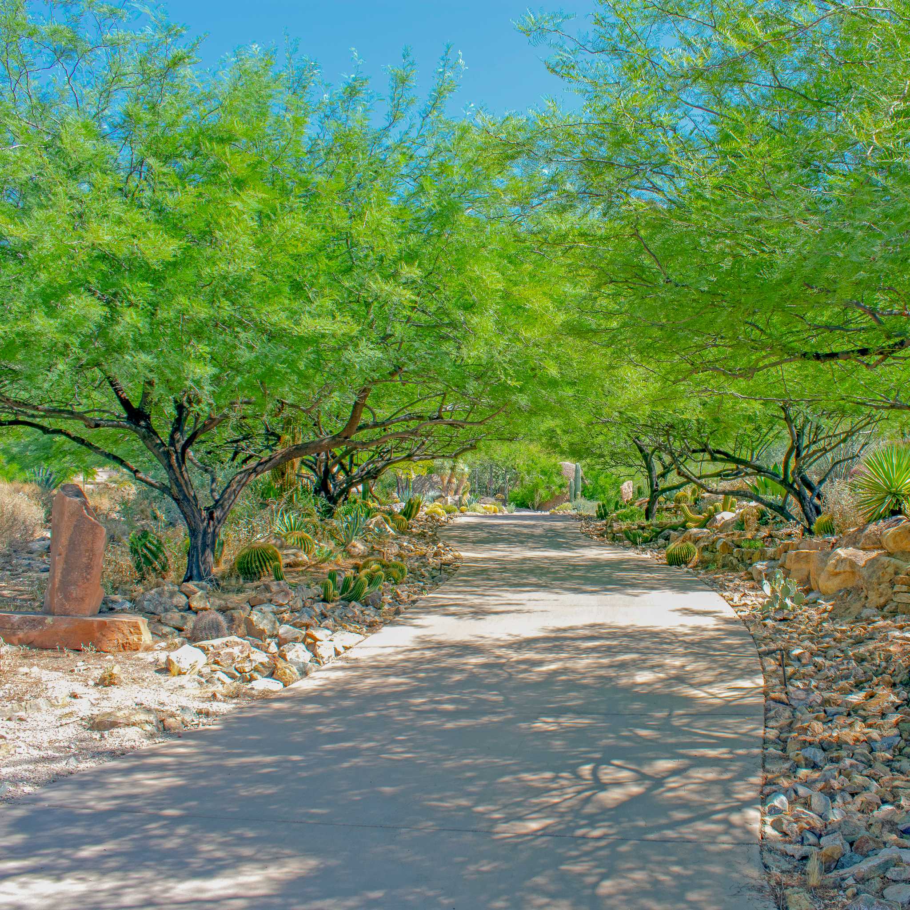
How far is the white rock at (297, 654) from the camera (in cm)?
752.7
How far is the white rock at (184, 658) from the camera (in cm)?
697.3
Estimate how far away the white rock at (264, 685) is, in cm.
662.5
